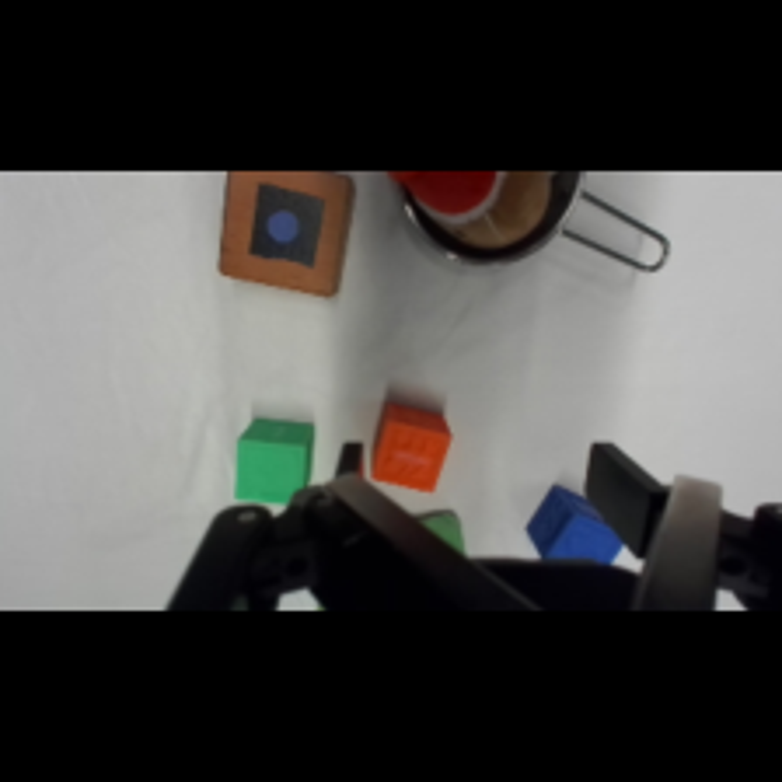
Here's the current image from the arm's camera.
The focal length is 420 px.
The green block seen at 274,459 width? Measure in inches.
2
Estimate how far the red block seen at 413,445 lies from the green block seen at 274,459 in the physical scene. Measure in inches.
5
Camera distance of the green block seen at 274,459? Measure in inches.
14
